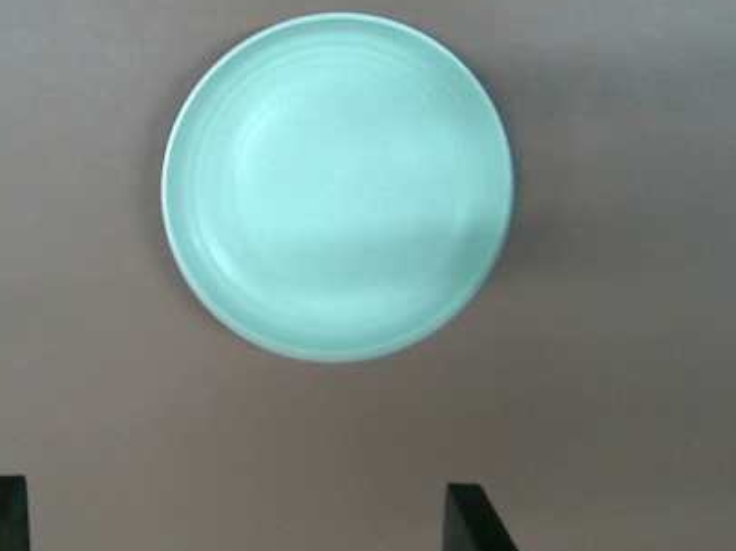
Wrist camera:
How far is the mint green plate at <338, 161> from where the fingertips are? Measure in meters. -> Estimated at 0.277 meters.
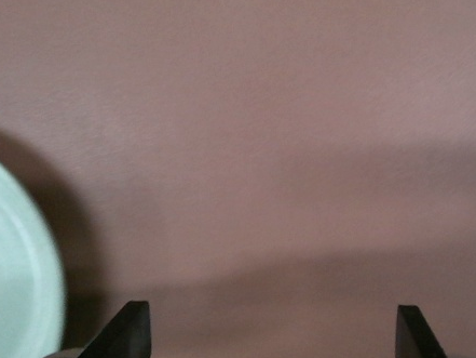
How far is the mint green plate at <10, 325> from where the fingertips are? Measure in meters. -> Estimated at 0.169 meters.
